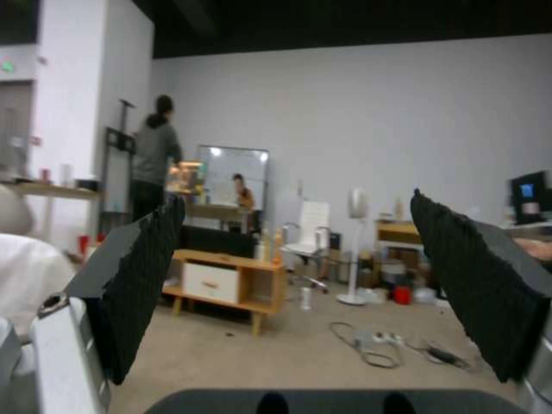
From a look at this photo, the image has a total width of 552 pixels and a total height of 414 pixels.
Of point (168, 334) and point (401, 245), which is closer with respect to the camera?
point (168, 334)

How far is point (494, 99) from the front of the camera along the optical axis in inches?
167.12

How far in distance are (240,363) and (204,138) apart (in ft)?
14.336

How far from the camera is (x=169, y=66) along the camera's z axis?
5741 millimetres

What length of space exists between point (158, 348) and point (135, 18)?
15.108ft

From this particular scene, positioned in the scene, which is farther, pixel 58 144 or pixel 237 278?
pixel 58 144

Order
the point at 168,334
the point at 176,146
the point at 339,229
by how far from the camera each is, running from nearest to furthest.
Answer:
the point at 168,334 < the point at 176,146 < the point at 339,229

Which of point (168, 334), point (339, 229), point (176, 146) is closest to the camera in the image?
point (168, 334)

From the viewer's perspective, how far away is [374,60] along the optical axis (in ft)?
15.625

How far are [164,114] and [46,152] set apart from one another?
2299 mm

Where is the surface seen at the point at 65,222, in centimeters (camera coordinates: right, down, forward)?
(-281.7, 21.6, 370.6)

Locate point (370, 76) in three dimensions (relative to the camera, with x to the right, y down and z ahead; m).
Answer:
(1.567, -1.584, 4.759)

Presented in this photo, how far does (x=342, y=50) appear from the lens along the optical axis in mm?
4914

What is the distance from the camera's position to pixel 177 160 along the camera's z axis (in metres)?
3.265

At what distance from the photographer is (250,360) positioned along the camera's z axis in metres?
1.646

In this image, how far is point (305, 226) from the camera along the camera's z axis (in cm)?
379.0

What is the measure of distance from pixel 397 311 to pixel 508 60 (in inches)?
139.36

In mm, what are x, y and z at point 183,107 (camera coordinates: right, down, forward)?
(-1886, -1414, 5604)

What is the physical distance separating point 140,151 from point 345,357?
8.363 feet

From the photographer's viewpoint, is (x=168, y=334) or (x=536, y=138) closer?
(x=168, y=334)

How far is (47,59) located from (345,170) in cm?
477.6

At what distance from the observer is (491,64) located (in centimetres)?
430.2

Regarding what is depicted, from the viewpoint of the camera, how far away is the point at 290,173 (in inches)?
198.06
